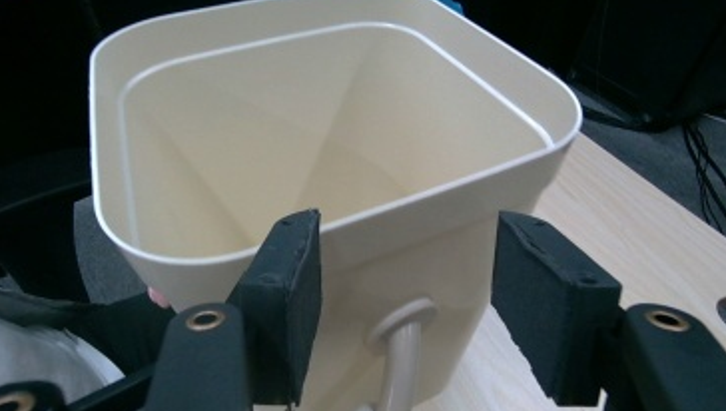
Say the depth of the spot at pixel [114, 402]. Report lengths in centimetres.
6.3 centimetres

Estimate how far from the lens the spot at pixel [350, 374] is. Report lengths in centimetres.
19.9 centimetres

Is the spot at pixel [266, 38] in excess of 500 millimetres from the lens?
no

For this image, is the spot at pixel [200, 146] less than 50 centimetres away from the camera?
yes

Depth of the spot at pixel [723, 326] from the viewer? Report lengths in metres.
0.420 metres

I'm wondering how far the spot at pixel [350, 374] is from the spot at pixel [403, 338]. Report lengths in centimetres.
4.0 centimetres

